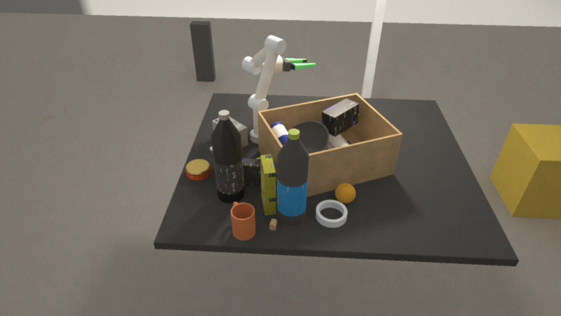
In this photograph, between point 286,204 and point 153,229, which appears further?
point 153,229

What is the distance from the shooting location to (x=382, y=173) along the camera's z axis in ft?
4.519

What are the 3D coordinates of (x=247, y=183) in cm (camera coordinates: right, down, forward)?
(-11.3, 8.6, 134.1)

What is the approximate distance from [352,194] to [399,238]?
0.636 ft

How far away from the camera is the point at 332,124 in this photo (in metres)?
1.400

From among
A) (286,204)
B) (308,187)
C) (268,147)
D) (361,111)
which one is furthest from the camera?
(361,111)

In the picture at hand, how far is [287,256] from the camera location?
226.9cm

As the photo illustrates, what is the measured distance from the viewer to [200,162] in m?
1.391

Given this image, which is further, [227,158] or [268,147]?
[268,147]

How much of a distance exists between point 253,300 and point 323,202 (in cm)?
102.5

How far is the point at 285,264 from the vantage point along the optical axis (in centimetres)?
222.3

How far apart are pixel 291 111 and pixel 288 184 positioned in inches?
16.62

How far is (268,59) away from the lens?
139.8 centimetres

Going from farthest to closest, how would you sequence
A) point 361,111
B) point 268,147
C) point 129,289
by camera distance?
point 129,289 → point 361,111 → point 268,147

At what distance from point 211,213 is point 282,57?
2.221 feet

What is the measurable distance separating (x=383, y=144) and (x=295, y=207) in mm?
372

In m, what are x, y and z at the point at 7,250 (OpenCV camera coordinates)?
(-1.569, 0.532, 2.286)

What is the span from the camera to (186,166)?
1.371 m

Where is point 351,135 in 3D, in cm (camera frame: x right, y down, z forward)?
(28.5, -9.2, 159.1)

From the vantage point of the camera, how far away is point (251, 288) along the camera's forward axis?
209.6 cm

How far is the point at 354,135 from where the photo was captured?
1.587m

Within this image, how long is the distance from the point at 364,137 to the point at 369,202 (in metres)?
0.327
